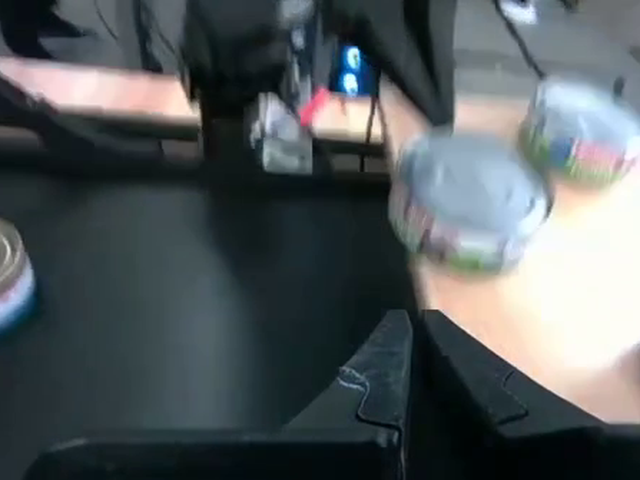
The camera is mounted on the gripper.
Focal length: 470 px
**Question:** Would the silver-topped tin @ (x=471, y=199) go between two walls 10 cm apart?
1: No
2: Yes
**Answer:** 2

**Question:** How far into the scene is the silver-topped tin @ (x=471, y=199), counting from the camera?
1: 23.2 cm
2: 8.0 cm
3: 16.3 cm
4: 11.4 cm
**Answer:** 1

